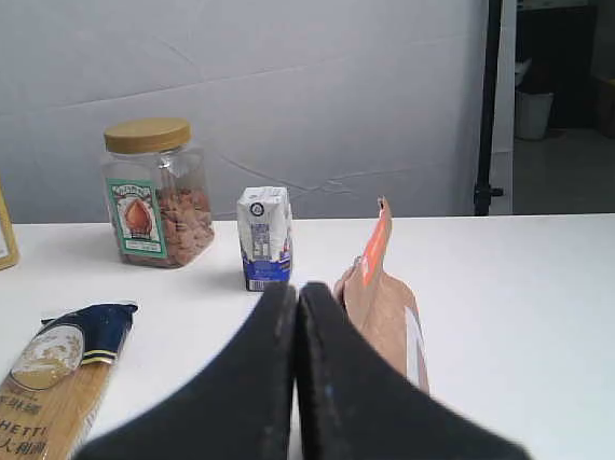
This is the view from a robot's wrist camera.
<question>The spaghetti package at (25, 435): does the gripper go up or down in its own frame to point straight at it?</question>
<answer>down</answer>
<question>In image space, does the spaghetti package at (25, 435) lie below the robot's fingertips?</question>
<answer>yes</answer>
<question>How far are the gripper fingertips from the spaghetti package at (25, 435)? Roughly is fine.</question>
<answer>330 mm</answer>
